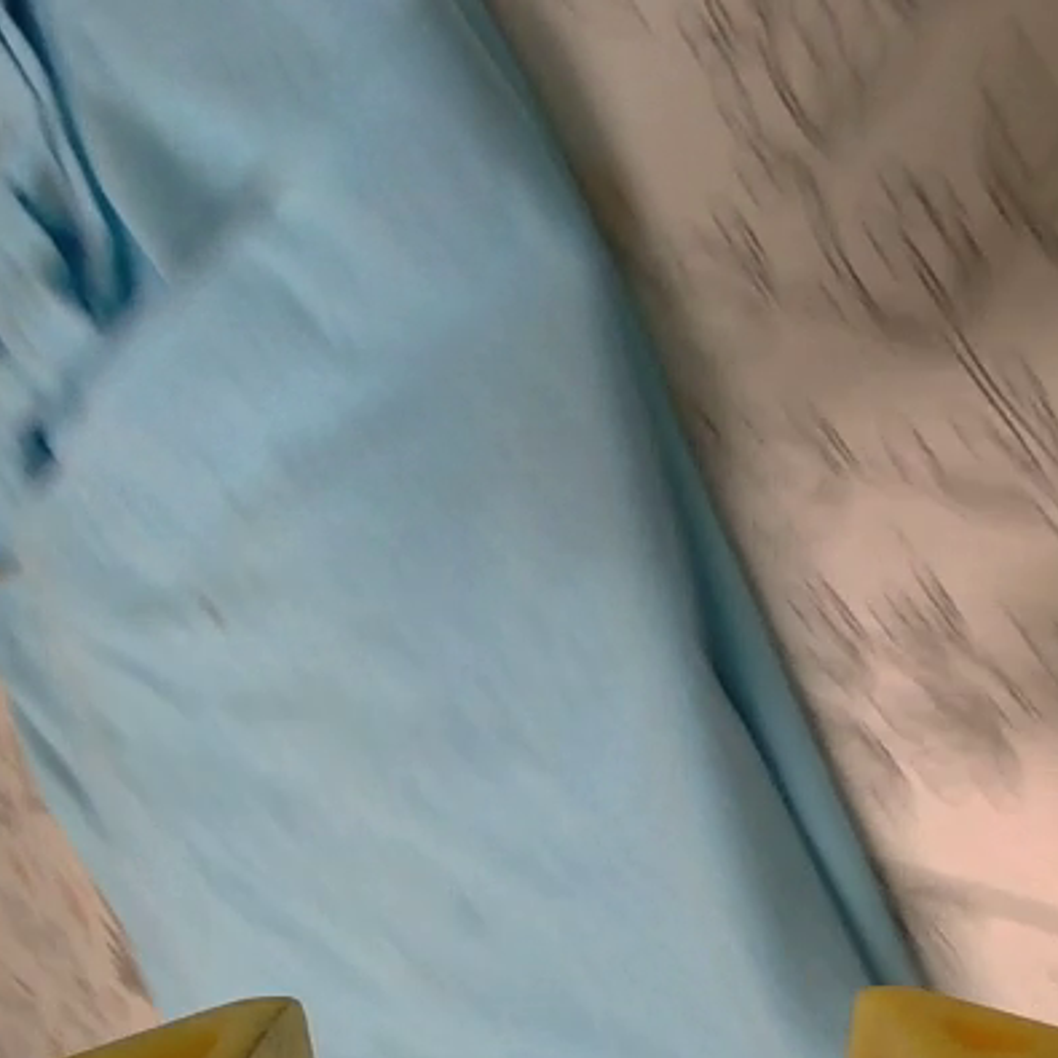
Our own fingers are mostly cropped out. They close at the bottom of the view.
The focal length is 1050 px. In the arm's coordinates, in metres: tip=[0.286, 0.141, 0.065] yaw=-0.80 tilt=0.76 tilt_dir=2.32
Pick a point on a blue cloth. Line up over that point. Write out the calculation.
Blue cloth: at (373, 630)
Where the gripper would land: (878, 795)
Error right in the image ≈ -0.089 m
Error up in the image ≈ 0.000 m
Image right, in the arm's axes = (cos(yaw), sin(yaw)) = (cos(-0.80), sin(-0.80)) = (0.697, -0.717)
Image up, in the arm's axes = (-sin(yaw), cos(yaw)) = (0.717, 0.697)
Move = error right × image right + error up × image up = -0.089 × (0.697, -0.717) + 0.000 × (0.717, 0.697) = (-0.062, 0.064) m
Goal = tip + move = (0.286, 0.141) + (-0.062, 0.064) = (0.224, 0.205) m
Length of the move = √((-0.062)² + 0.064²) = 0.089 m
Lined up before moving (within 0.02 m)? 0.089 ≥ 0.02, so no
